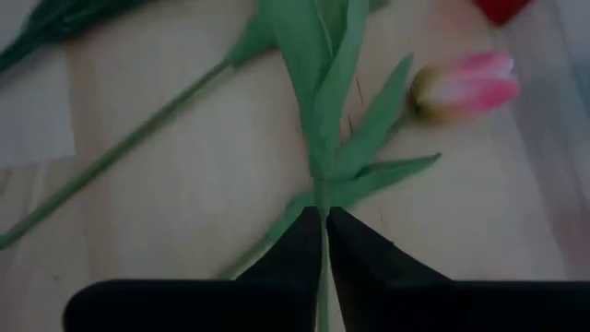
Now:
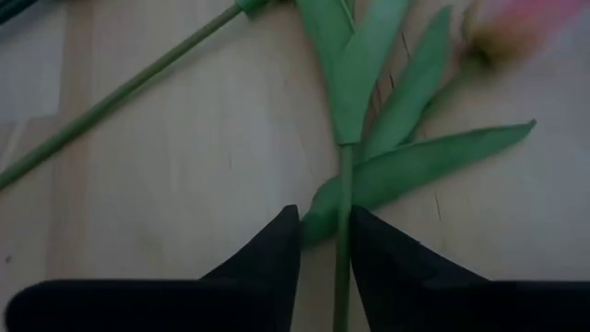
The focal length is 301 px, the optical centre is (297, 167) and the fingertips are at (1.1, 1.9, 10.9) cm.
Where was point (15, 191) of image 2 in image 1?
[51, 221]
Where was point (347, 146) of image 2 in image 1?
[325, 180]
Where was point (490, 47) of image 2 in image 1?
[427, 108]
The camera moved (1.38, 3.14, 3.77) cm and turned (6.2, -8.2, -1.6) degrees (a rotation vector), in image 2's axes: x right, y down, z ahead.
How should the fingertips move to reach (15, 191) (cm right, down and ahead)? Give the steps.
In image 1: (51, 221)
Lens distortion: small
Without the rotation = (51, 221) rotated by (-6.2, 8.2, 1.6) degrees = (110, 242)
Shift in x = 110 - 15 = 95 px
Pixels from centre = 110 - 297 = -187 px
Depth = (focal length * move right - pixels from centre * move ahead) / shift = (301 * 1.38 - (-187) * 3.77) / 95 = (415.38 - (-704.99)) / 95 = 1120.37 / 95 = 11.8 cm
Right of the camera ≈ -11.2 cm
Down from the camera ≈ 1.0 cm
Offset = (right, down, depth) - fingertips = (-11.2, 1.0, 11.8) - (1.1, 1.9, 10.9) = (-12.3, -0.9, 0.9) cm
Between the fingers? no
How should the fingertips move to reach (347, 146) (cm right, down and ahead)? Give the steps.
In image 1: (325, 180)
Lens distortion: small
Without the rotation = (325, 180) rotated by (-6.2, 8.2, 1.6) degrees = (369, 215)
Shift in y = 215 - 146 = 69 px
Pixels from centre = 215 - 167 = 48 px
Depth = (focal length * move down - pixels from centre * move ahead) / shift = (301 * 3.14 - 48 * 3.77) / 69 = (945.14 - 180.96) / 69 = 764.18 / 69 = 11.1 cm
Right of the camera = (x - centre x) * depth / focal length = (347 - 297) * 11.1 / 301 = 1.8 cm
Down from the camera = (y - centre y) * depth / focal length = (146 - 167) * 11.1 / 301 = -0.8 cm
Offset = (right, down, depth) - fingertips = (1.8, -0.8, 11.1) - (1.1, 1.9, 10.9) = (0.7, -2.7, 0.2) cm
Between the fingers? no
